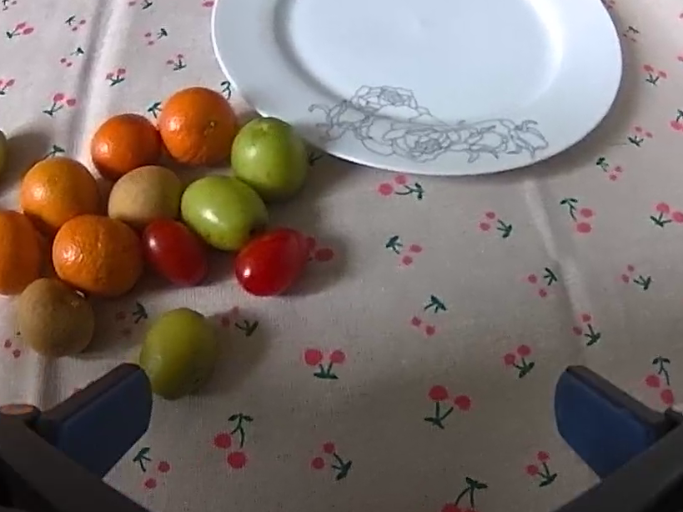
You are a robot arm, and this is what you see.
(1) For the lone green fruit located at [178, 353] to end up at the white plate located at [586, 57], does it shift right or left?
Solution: right
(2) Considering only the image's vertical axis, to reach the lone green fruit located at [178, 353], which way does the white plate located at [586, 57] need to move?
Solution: down
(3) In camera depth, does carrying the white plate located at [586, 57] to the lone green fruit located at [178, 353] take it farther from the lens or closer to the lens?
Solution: closer
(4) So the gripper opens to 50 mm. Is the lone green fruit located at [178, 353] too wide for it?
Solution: No.
